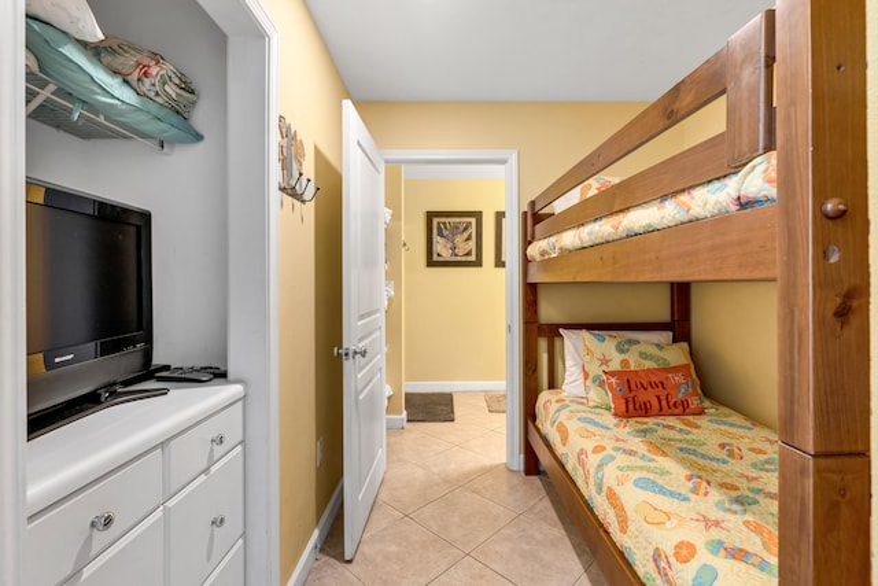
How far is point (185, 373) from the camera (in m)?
1.317
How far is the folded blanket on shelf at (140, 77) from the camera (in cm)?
124.1
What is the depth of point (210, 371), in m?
1.407
